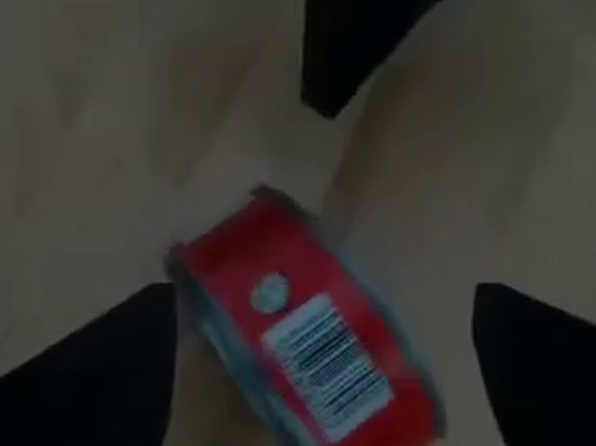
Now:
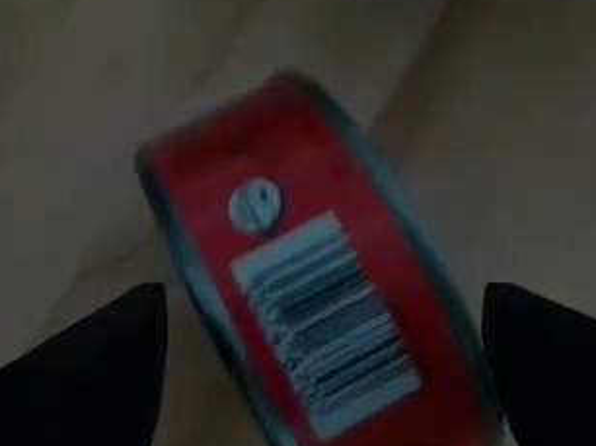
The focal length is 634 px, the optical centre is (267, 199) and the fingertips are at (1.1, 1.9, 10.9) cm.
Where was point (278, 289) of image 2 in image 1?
[294, 349]
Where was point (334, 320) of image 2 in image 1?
[332, 364]
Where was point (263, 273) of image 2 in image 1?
[283, 340]
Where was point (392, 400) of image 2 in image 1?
[376, 409]
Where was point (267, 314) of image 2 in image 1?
[289, 366]
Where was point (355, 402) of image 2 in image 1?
[353, 415]
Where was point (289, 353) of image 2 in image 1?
[306, 391]
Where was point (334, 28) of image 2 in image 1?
[287, 130]
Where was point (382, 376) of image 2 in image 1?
[368, 395]
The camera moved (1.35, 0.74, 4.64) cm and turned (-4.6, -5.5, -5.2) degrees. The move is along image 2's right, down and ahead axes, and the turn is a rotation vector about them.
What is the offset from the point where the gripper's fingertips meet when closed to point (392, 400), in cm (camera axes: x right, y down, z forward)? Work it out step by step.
Match in image 1: (376, 409)
Lens distortion: small
Corrected for the turn = (376, 409) rotated by (4.6, 5.5, 5.2) degrees = (419, 369)
Shift in y = 369 − 400 = -31 px
Pixels from centre = 369 − 199 = 170 px
Depth = (focal length × move down − pixels from centre × move ahead) / shift = (634 × 0.74 − 170 × 4.64) / (-31) = (469.16 − 788.8) / (-31) = -319.64 / (-31) = 10.3 cm
Right of the camera = (x − centre x) × depth / focal length = (392 − 267) × 10.3 / 634 = 2.0 cm
Down from the camera = (y − centre y) × depth / focal length = (400 − 199) × 10.3 / 634 = 3.3 cm
From the fingertips = (right, down, depth) − fingertips = (2.0, 3.3, 10.3) − (1.1, 1.9, 10.9) = (0.9, 1.4, -0.6) cm
Between the fingers? maybe
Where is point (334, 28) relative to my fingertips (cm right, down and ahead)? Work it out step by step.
Match in image 1: (287, 130)
Lens distortion: small
Corrected for the turn = (287, 130) rotated by (4.6, 5.5, 5.2) degrees = (358, 82)
Shift in y = 82 − 28 = 54 px
Pixels from centre = 82 − 199 = -117 px
Depth = (focal length × move down − pixels from centre × move ahead) / shift = (634 × 0.74 − (-117) × 4.64) / 54 = (469.16 − (-542.88)) / 54 = 1012.04 / 54 = 18.7 cm
Right of the camera = (x − centre x) × depth / focal length = (334 − 267) × 18.7 / 634 = 2.0 cm
Down from the camera = (y − centre y) × depth / focal length = (28 − 199) × 18.7 / 634 = -5.0 cm
From the fingertips = (right, down, depth) − fingertips = (2.0, -5.0, 18.7) − (1.1, 1.9, 10.9) = (0.9, -6.9, 7.8) cm
Between the fingers? no
